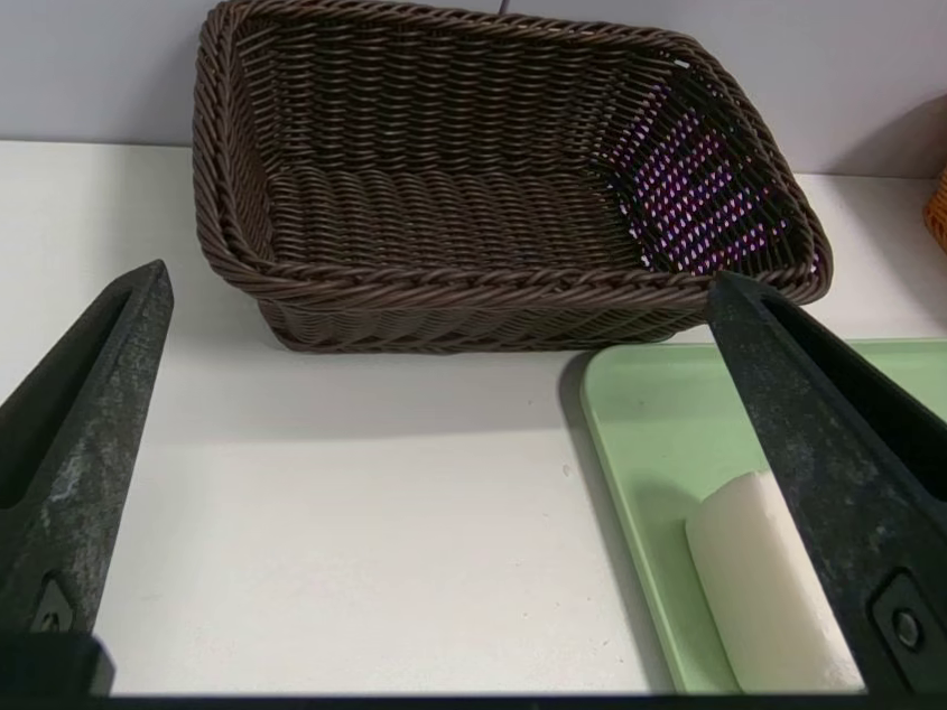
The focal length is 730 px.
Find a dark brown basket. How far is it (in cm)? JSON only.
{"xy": [489, 181], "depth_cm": 46.6}
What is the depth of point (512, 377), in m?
0.39
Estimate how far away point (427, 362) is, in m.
0.39
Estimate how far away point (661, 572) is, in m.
0.33
